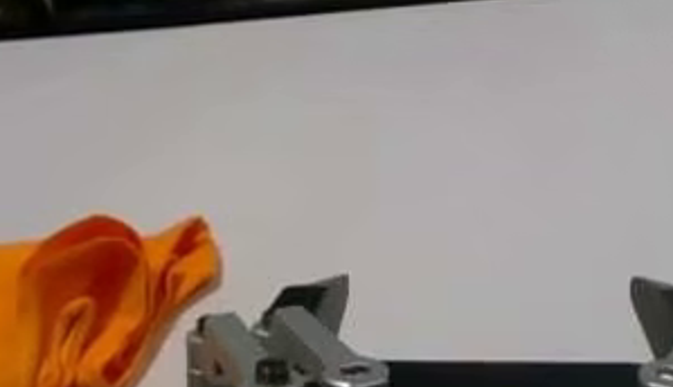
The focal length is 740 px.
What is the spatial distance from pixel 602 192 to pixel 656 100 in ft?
0.328

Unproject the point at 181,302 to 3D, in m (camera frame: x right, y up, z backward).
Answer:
(-0.072, -0.051, -0.379)

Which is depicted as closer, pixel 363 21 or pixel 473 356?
pixel 473 356

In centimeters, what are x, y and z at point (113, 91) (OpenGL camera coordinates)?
(-18.6, 8.9, -65.8)

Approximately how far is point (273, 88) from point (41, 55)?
1.111ft

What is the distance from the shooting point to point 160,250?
1.316 ft

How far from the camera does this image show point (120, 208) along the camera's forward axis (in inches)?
18.84

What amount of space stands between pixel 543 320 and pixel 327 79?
1.030 feet

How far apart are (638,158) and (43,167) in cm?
40.5

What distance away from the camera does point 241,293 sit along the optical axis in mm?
373

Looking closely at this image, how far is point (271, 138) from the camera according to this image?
509 mm

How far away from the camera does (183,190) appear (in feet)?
1.569

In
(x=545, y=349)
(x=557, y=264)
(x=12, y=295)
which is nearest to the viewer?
(x=545, y=349)

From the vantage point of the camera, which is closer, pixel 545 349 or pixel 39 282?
pixel 545 349

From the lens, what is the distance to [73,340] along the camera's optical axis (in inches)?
14.06

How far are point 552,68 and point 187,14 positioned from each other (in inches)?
65.62

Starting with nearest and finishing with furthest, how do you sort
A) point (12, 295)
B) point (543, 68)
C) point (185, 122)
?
point (12, 295)
point (543, 68)
point (185, 122)

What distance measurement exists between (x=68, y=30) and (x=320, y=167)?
6.546ft

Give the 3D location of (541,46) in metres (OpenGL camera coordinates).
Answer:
(0.153, 0.109, -0.528)

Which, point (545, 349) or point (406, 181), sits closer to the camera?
point (545, 349)

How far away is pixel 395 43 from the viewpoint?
600 millimetres

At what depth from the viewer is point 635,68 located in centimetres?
46.1

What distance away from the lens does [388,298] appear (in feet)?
1.126
